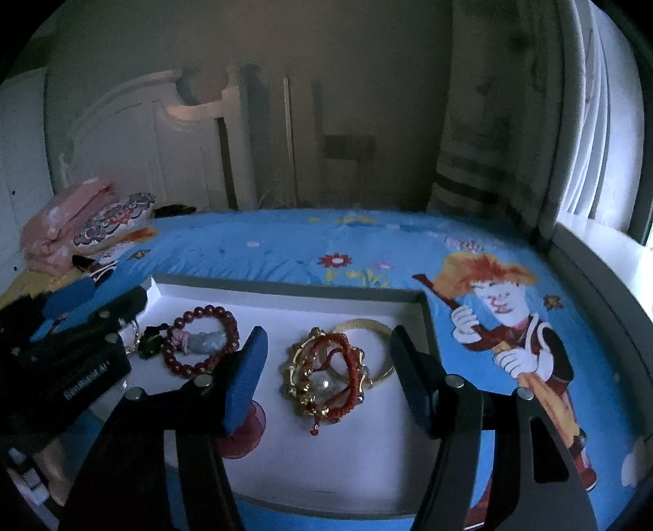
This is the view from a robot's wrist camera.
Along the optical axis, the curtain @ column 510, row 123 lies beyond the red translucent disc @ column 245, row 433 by 270 millimeters.
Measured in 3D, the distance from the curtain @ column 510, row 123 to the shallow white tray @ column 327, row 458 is 674 millimeters.
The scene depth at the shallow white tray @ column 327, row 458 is 125 millimeters.
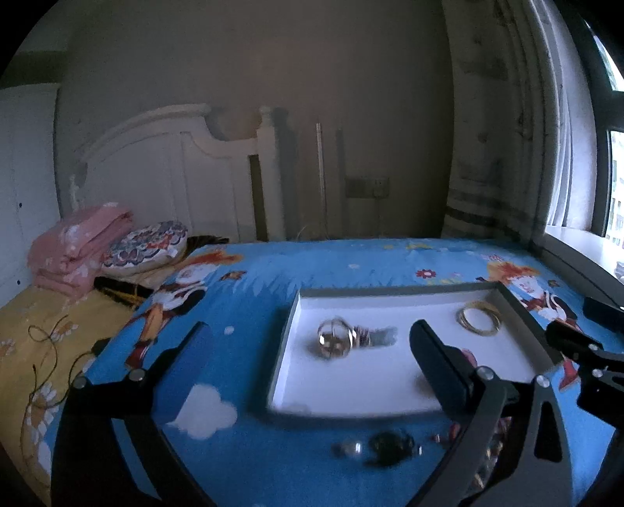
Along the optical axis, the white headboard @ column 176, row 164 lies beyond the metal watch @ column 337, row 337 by 679 millimeters.
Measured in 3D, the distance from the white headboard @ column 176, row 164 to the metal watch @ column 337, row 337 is 1060 millimeters.
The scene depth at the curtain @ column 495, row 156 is 532 millimeters.
